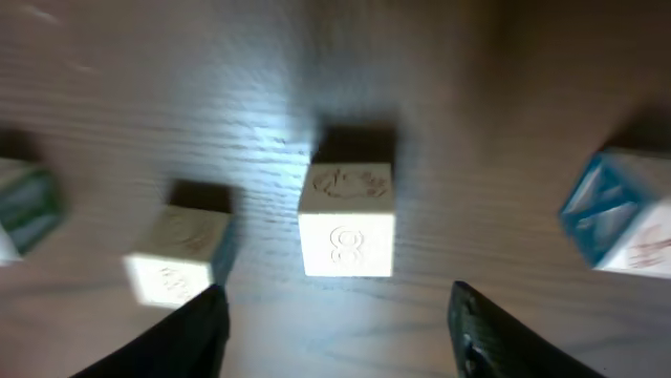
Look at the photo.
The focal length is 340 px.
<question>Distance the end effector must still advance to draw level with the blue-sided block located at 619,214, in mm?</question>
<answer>I'd say 21 mm.</answer>
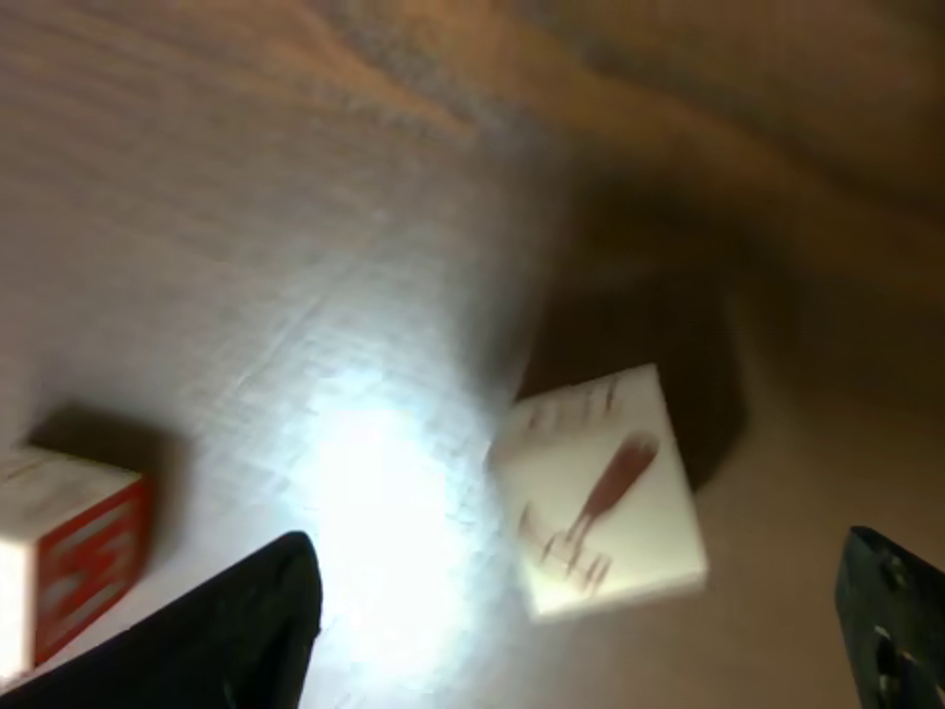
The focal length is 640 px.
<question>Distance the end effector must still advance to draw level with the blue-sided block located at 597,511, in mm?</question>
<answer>I'd say 10 mm.</answer>
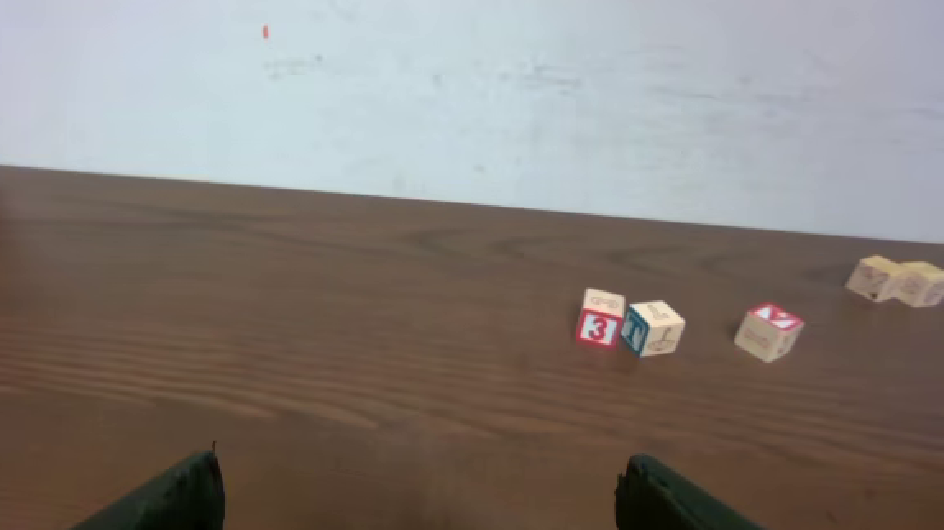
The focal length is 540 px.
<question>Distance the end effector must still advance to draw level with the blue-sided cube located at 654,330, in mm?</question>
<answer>I'd say 257 mm.</answer>
